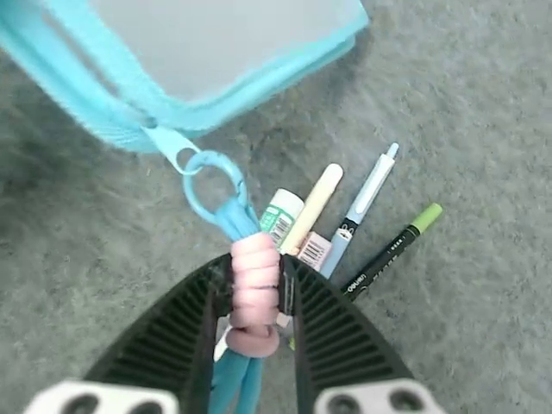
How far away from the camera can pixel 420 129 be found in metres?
0.285

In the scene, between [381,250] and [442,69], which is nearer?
[381,250]

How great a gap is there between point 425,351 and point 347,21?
230 mm

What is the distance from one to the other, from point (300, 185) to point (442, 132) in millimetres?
119

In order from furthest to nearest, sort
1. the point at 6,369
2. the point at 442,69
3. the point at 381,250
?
the point at 442,69, the point at 381,250, the point at 6,369

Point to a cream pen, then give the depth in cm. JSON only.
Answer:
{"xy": [311, 203], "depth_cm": 24.7}

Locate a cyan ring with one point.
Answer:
(212,185)

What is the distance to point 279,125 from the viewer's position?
25.6cm

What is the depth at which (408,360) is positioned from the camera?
26.5cm

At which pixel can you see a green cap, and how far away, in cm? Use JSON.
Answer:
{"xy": [427, 217], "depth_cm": 27.3}

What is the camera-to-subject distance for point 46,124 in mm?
222

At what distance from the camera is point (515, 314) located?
29.0cm

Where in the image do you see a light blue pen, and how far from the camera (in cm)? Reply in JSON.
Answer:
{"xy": [362, 203], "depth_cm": 25.7}

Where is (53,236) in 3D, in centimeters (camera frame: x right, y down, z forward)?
(-12.9, 1.6, 21.8)

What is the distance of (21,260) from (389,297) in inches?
8.82

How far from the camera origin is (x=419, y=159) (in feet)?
0.925

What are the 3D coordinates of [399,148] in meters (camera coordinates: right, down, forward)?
(0.082, -0.042, 0.278)

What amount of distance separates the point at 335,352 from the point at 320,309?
0.016 m

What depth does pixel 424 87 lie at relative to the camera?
0.289 metres

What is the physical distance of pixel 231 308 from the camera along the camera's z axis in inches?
4.91

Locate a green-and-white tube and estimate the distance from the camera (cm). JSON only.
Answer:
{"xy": [280, 216], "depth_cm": 23.4}

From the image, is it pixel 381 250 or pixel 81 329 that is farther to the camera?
pixel 381 250

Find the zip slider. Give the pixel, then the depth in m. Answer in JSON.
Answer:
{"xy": [159, 129], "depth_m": 0.149}
